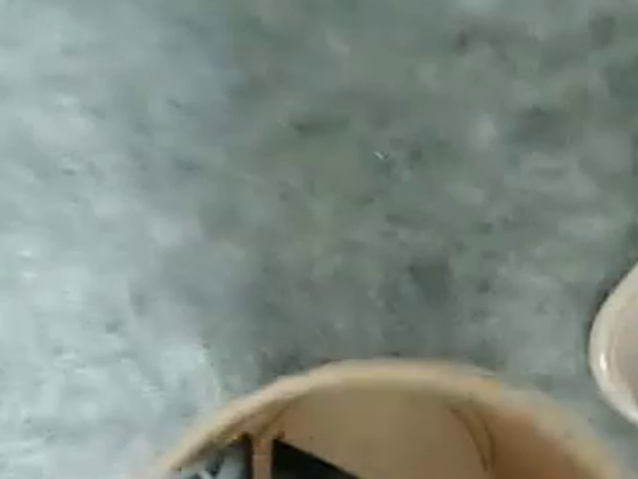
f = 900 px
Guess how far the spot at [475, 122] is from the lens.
0.168 metres

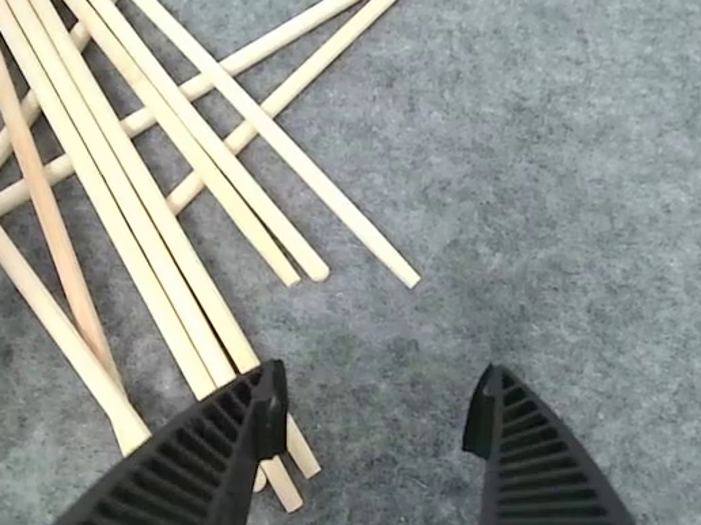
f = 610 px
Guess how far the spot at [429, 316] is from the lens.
0.170 metres

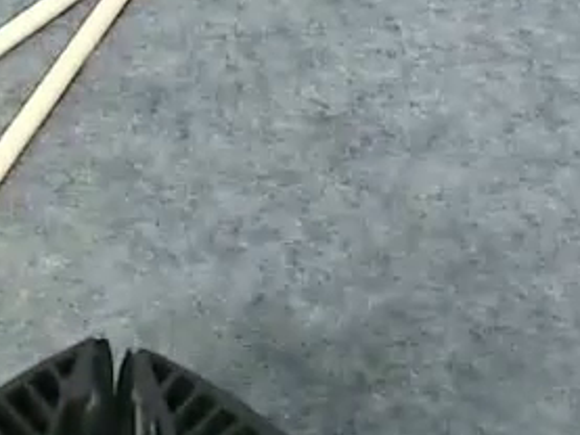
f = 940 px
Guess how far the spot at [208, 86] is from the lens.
0.221 metres

